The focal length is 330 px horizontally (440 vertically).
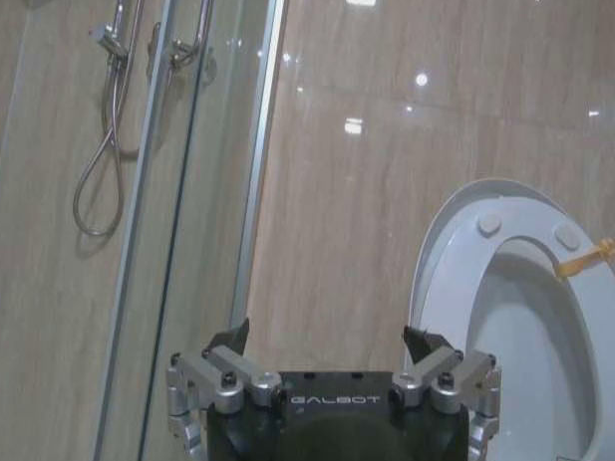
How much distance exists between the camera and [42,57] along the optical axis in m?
1.085

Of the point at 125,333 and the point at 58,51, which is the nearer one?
the point at 125,333

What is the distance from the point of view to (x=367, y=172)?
0.925m

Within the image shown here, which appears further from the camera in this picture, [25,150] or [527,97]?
[25,150]

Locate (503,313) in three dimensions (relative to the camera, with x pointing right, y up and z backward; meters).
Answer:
(0.381, -0.121, -0.621)

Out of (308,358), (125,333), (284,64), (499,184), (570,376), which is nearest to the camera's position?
(125,333)

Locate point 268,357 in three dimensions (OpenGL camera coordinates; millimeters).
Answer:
(-106, -254, -863)

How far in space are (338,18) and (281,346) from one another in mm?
749

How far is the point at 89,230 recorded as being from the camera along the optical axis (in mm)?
987

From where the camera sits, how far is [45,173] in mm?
1033

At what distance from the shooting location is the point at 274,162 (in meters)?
0.947

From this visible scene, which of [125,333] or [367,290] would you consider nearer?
[125,333]

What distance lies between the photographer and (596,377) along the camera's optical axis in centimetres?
50.3

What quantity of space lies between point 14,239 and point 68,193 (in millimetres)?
196

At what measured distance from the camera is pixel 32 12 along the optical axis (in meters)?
1.106

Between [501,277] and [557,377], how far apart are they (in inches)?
6.32

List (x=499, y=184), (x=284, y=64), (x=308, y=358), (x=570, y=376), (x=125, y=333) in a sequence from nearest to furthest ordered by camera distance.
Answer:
(x=125, y=333), (x=570, y=376), (x=499, y=184), (x=308, y=358), (x=284, y=64)

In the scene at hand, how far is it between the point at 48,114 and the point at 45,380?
0.624 metres

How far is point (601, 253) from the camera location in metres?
0.539

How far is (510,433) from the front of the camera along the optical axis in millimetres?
574

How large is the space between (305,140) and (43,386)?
932 millimetres

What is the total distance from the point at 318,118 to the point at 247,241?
342 mm

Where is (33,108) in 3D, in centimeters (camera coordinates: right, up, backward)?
(-89.1, 29.8, -106.6)
